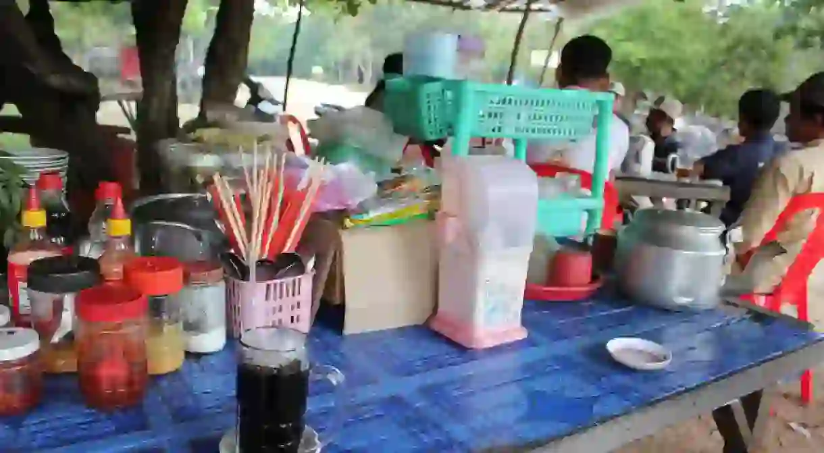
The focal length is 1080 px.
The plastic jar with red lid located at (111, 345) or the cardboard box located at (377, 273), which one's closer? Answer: plastic jar with red lid
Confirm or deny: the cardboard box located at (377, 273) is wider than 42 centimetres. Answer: No.
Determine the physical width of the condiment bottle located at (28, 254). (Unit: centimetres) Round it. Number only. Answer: 7
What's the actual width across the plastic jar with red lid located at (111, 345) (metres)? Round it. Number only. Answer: 0.08
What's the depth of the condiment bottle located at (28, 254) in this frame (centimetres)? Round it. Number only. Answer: 137
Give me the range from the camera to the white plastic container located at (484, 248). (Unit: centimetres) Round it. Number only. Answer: 144
